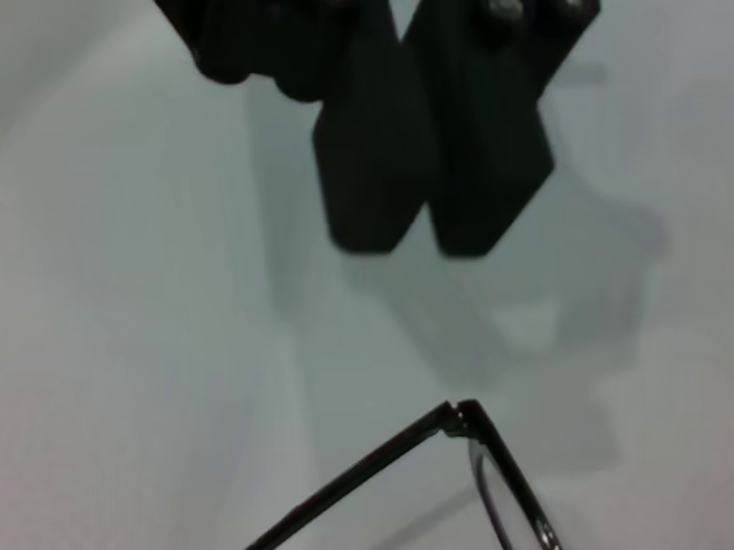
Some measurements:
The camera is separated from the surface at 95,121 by 286mm.
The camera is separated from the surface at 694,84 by 303mm.
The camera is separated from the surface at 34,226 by 271mm.
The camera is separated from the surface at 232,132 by 288mm.
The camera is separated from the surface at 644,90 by 301mm.
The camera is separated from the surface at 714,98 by 301mm.
